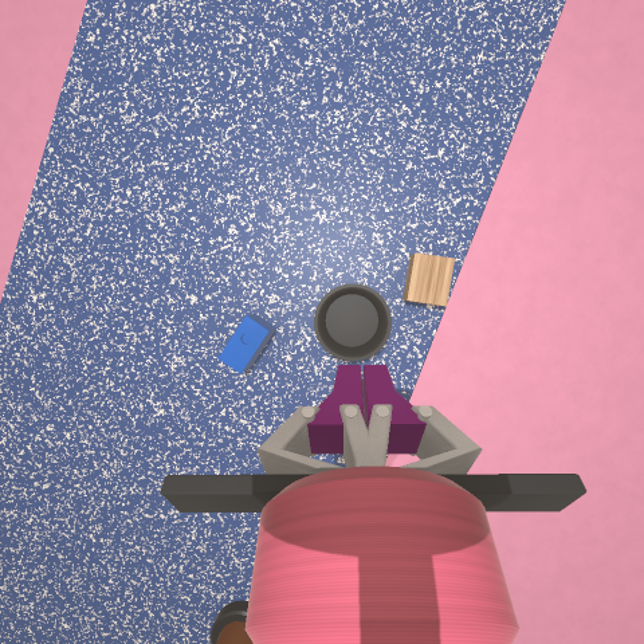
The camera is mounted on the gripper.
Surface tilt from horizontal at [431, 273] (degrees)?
0

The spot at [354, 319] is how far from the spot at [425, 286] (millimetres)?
107

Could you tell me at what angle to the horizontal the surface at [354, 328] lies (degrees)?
0

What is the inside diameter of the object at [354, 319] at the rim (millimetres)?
91

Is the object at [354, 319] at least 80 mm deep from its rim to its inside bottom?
no

